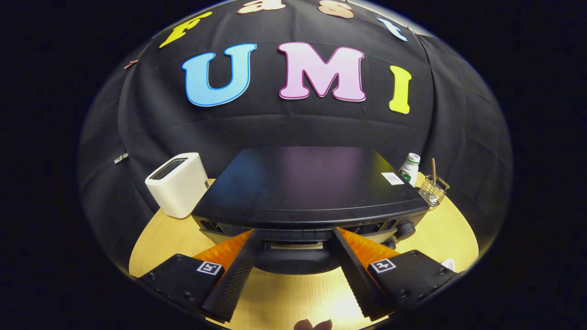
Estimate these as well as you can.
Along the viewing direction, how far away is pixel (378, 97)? It's 509 millimetres away.
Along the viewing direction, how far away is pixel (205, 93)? It's 422 millimetres away.
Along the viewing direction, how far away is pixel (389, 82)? It's 461 millimetres away.
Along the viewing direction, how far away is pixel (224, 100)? It's 459 millimetres away.
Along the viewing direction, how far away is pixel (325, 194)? It's 193 millimetres away.
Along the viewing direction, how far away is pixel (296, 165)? It's 265 millimetres away.
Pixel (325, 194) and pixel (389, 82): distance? Around 674 millimetres.
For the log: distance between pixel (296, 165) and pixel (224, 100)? Approximately 446 millimetres.
